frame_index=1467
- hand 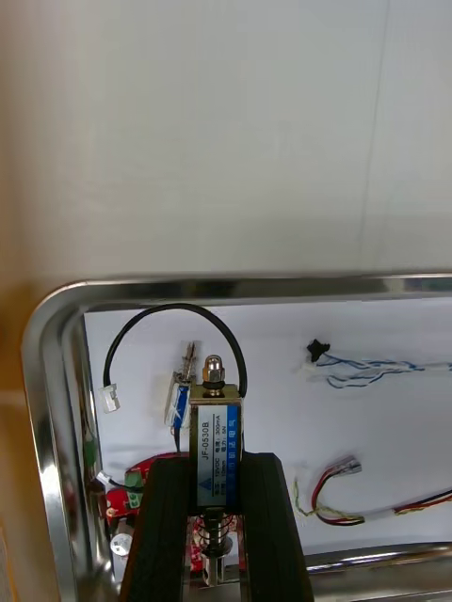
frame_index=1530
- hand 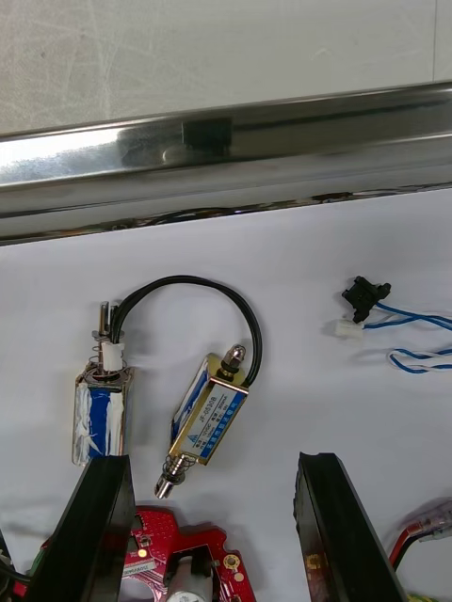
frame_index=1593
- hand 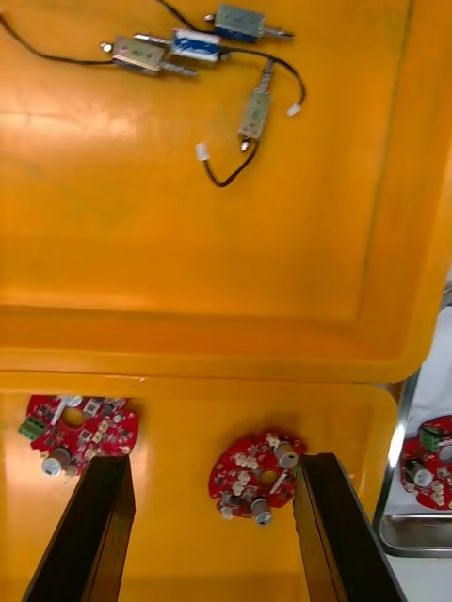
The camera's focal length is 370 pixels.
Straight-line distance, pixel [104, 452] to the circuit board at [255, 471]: 5 in.
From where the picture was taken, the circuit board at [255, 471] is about 12 in away.
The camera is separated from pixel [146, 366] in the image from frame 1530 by 5 in.
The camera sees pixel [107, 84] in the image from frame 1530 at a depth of 4 in.
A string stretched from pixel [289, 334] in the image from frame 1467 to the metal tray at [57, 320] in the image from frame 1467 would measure 5 in.
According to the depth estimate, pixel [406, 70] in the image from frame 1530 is 4 in from the camera.
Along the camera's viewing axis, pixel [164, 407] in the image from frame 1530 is 5 in out.
